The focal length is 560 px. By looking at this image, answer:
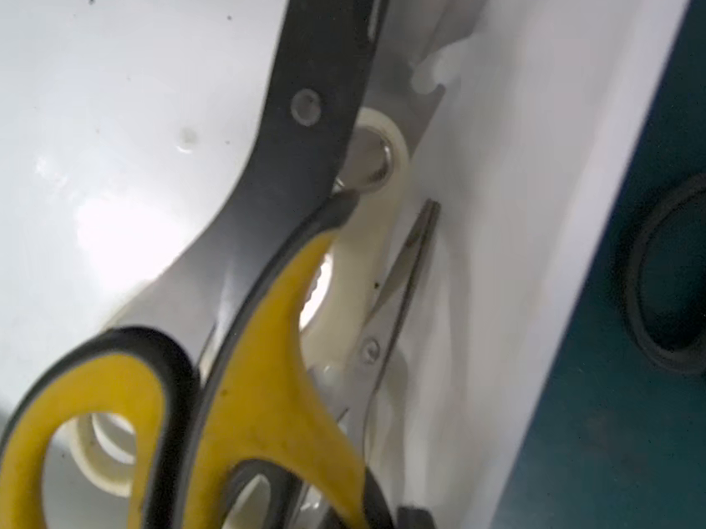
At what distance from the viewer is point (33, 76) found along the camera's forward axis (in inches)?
6.04

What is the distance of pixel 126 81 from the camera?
15.2cm

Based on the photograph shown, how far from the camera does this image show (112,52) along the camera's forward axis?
151 mm

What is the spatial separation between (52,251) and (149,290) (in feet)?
0.294

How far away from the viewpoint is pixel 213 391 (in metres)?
0.083

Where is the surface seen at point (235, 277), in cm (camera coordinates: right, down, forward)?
(-1.9, 0.2, 8.8)

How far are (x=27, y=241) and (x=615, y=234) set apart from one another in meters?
0.168

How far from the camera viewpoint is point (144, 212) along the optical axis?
156 millimetres

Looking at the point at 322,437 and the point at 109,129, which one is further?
the point at 109,129

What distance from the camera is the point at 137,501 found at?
8.7cm

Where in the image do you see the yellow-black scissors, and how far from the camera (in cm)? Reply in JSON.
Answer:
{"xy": [259, 371], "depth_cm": 8.4}

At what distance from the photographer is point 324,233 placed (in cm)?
8.4

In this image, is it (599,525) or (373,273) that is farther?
(599,525)

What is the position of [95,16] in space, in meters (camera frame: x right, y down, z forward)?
(-0.071, -0.064, 0.150)

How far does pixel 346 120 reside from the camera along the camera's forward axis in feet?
0.273

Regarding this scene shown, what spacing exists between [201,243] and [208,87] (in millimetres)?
77

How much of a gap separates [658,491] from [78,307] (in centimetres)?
17.4

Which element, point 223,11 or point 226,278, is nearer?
point 226,278
